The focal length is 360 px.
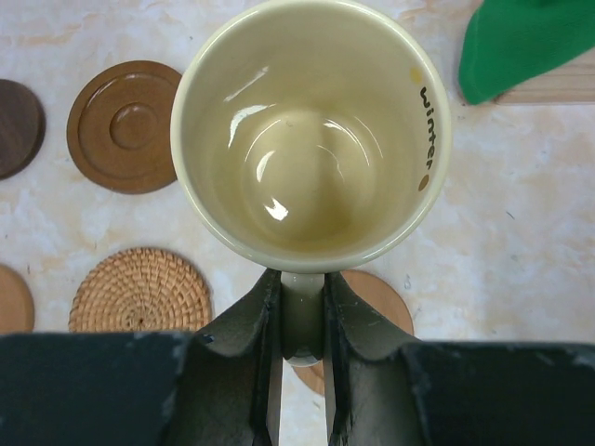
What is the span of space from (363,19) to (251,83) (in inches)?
1.61

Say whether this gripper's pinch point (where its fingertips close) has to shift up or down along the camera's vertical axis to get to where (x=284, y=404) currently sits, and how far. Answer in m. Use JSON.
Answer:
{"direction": "down", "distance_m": 0.107}

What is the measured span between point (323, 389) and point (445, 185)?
172 millimetres

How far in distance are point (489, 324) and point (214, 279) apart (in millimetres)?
200

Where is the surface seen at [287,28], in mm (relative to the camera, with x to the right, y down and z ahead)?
(-4, -59, 109)

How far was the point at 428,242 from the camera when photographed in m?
0.265

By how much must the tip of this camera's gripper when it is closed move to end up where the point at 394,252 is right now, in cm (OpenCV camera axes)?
(6.7, 0.2, 11.6)

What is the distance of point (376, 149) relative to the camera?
0.136 metres

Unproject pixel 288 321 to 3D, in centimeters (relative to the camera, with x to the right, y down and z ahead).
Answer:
(-0.4, 3.1, 11.7)

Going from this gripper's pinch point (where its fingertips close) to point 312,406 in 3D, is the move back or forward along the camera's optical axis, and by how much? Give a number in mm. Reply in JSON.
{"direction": "forward", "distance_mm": 102}

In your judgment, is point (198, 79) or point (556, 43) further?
point (556, 43)

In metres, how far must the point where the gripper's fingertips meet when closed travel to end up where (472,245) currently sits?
0.167

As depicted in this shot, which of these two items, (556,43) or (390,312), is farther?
(390,312)

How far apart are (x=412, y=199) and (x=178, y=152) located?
0.070 metres

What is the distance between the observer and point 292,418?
25.0 centimetres

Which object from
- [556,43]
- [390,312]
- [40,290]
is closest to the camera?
[556,43]

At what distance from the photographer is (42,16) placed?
12.54 inches

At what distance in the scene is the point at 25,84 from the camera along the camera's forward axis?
30.8 centimetres

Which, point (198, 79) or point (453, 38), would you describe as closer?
point (198, 79)

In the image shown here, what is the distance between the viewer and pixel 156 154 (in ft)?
0.919

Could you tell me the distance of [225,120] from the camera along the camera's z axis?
0.405 ft

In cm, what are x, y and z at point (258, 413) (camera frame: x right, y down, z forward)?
(-0.7, 3.2, 6.1)

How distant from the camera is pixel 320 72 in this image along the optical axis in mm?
125

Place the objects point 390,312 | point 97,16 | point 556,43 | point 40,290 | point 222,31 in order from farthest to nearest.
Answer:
1. point 97,16
2. point 40,290
3. point 390,312
4. point 556,43
5. point 222,31

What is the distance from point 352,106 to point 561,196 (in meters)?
0.217

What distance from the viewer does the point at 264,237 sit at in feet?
0.408

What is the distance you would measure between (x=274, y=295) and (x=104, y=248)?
0.741 feet
